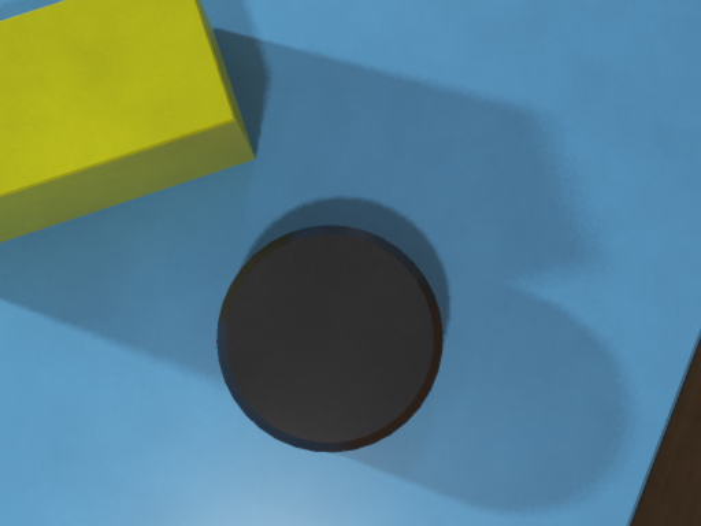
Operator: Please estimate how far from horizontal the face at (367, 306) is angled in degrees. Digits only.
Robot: 0
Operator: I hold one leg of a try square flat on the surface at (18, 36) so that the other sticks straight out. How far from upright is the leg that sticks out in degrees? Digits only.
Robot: 0
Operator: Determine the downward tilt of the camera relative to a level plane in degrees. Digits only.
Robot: 84
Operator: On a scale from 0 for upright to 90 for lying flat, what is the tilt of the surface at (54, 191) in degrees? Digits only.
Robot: 0
